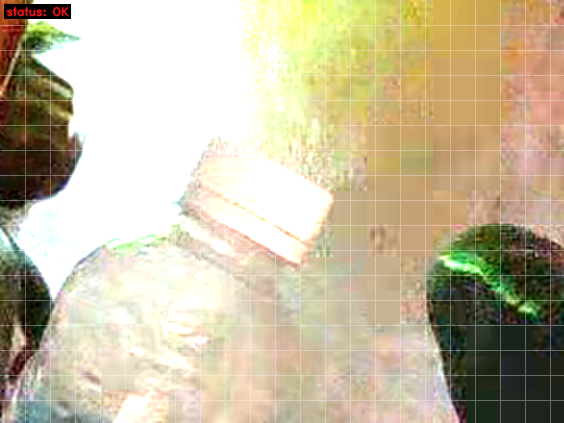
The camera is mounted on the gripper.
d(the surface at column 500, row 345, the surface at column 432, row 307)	20 millimeters
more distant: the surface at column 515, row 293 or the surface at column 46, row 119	the surface at column 46, row 119
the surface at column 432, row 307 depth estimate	109 millimeters
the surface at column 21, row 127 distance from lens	404 millimeters
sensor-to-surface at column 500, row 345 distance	90 millimeters
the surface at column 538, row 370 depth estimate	81 millimeters
